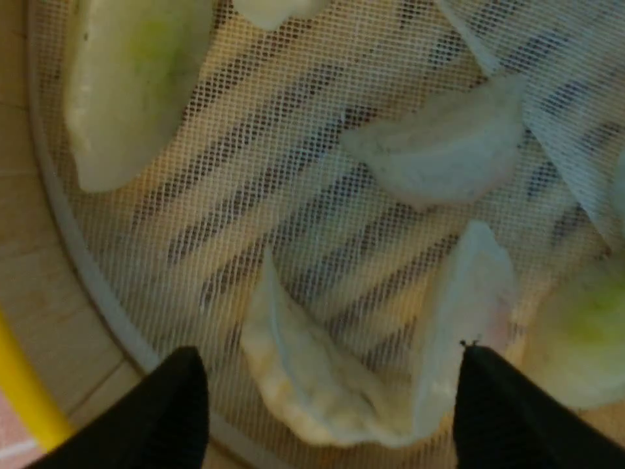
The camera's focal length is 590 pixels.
Kindly provide the distance between the spot at <130, 330> and the spot at <334, 48>. In centimetres, please. -> 8.7 centimetres
I'd like to know the distance between the spot at <590, 355> and the spot at <483, 350>. In centimetres, please. -> 3.6 centimetres
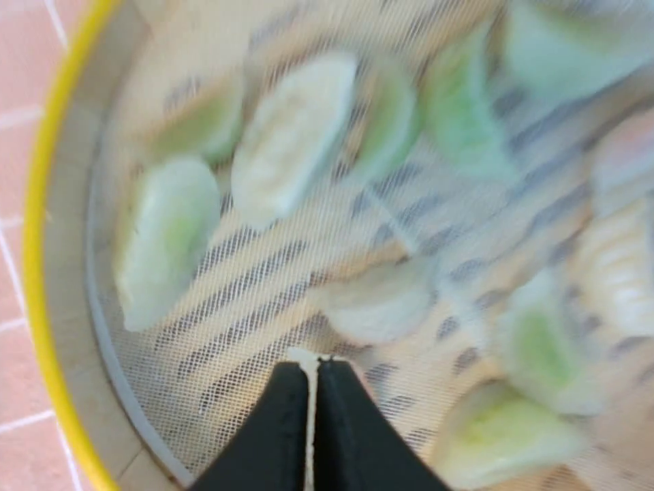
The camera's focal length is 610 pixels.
Kindly provide the distance between the spot at <413, 153> and the spot at <278, 445>. In centimetres, please. -> 13.1 centimetres
I'd like to know the distance between the spot at <235, 228> and the spot at <537, 214>. In centimetres, please. -> 9.9 centimetres
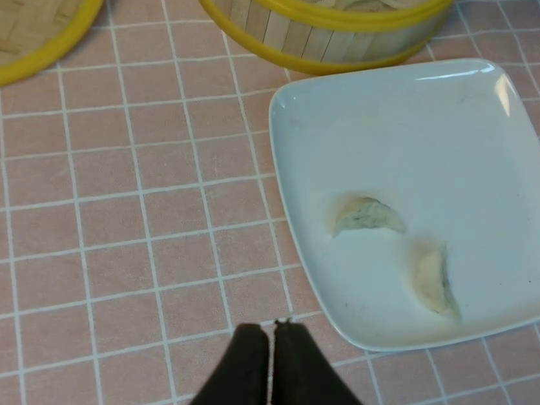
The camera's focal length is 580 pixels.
Kindly provide the distance between the spot at <508, 340> and the spot at <420, 128>. In centimetres, please. -> 18.6 centimetres
I'd like to know the distance between the spot at <101, 179> and the spot at <391, 379>. In centimetres, please. -> 26.1 centimetres
